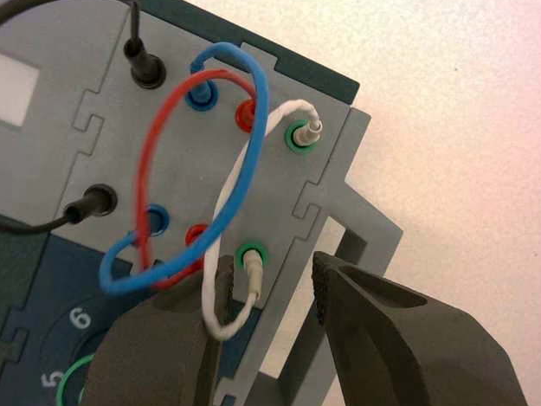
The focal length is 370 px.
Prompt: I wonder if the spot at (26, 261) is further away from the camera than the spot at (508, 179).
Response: No

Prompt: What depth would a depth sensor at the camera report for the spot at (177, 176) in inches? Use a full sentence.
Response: The spot at (177, 176) lies at roughly 6.2 inches from the camera.

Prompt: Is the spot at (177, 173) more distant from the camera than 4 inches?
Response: Yes

